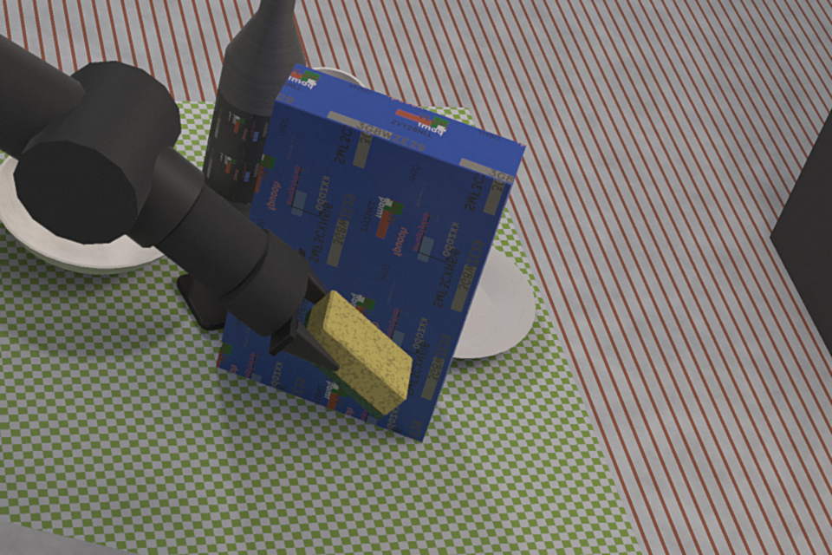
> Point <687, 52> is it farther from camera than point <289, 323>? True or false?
True.
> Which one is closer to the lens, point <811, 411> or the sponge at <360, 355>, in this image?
The sponge at <360, 355>.
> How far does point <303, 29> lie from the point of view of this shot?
About 10.8 feet.
